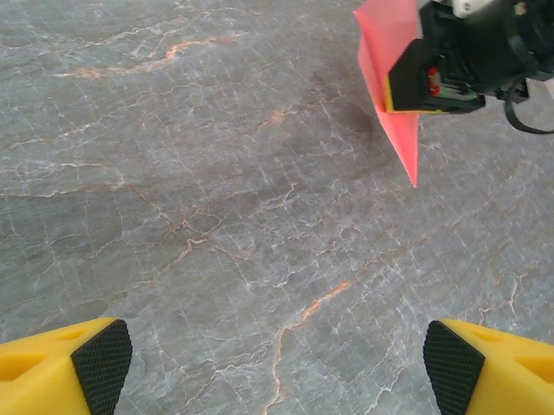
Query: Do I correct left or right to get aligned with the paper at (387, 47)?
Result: Right
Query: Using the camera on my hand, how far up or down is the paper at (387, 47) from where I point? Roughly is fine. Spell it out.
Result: Up three inches
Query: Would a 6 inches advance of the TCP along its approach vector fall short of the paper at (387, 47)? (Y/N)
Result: Y
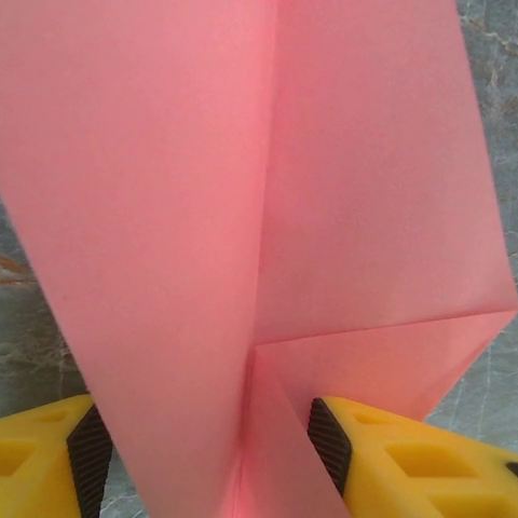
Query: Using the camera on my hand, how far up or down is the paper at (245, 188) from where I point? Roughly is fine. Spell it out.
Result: Up two inches
